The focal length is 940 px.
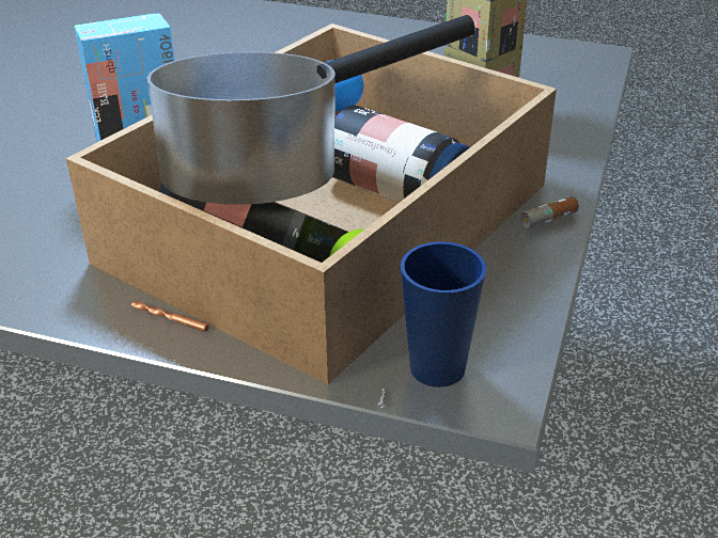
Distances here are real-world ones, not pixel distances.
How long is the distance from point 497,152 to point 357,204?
0.586ft

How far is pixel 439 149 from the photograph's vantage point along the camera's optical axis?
958mm

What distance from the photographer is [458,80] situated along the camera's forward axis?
3.443ft

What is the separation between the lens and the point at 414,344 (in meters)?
0.780

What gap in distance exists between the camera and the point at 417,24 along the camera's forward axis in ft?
4.729

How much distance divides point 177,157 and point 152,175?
0.138 metres

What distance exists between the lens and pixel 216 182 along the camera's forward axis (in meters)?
0.826

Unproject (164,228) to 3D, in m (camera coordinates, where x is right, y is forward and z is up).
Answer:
(-0.172, 0.835, 0.035)

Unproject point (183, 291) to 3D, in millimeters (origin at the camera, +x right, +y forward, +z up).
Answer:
(-161, 868, -21)

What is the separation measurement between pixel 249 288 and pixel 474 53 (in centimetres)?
44.8

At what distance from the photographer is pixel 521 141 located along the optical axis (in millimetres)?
962

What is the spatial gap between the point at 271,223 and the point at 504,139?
247mm

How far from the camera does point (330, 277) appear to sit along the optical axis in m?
0.743

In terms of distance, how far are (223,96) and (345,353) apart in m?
0.311

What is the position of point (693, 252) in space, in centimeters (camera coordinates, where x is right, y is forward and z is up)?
(91.5, 253.4, 4.5)

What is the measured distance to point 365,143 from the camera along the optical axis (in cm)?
98.9

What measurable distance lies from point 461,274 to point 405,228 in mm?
68

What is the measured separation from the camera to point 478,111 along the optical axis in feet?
3.460
